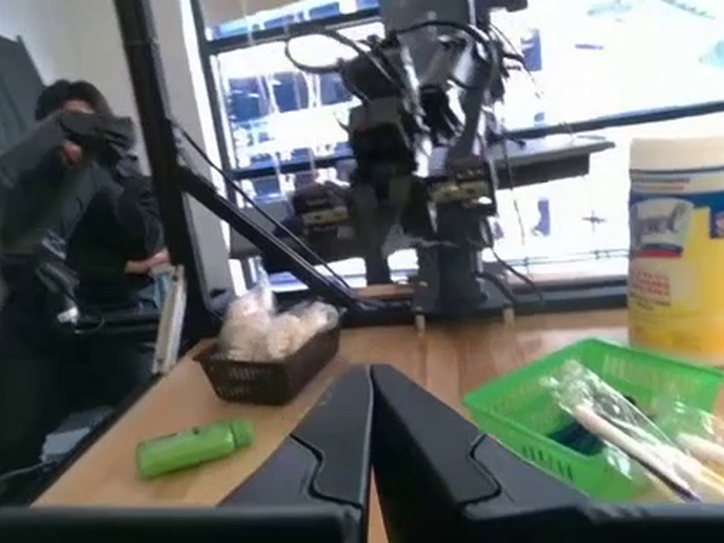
From this vantage point, how far off is the spot at x=305, y=235?
Options: 0.550 metres | 0.902 metres
0.550 metres
Given the spot at x=314, y=418 and the spot at x=448, y=286, return the one closer to the camera.
Options: the spot at x=448, y=286 | the spot at x=314, y=418
the spot at x=314, y=418
how much further back is the spot at x=561, y=86 compared to the spot at x=444, y=538
Options: 1.678 metres | 0.863 metres | 3.262 metres
3.262 metres
The spot at x=160, y=120 from the spot at x=561, y=86, distance?
Options: 0.757 metres | 0.374 metres | 1.529 metres | 3.090 metres
3.090 metres
Depth of the spot at x=159, y=538 from the viewer?
Options: 0.016 metres | 0.069 metres | 0.033 metres | 0.146 metres
0.033 metres
The spot at x=160, y=120 is how far from the camera?
Options: 0.699 metres | 1.157 metres
0.699 metres
